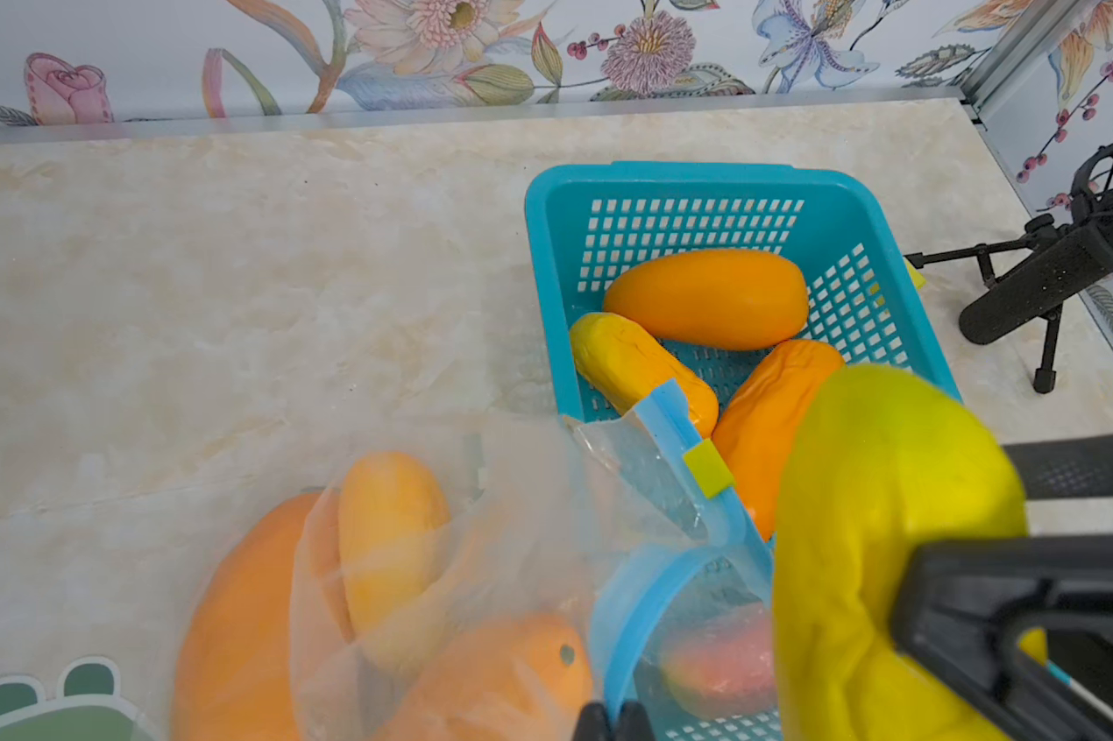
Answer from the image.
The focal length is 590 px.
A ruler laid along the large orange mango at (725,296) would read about 0.144 m.
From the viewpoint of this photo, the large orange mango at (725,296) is 0.405 m away.
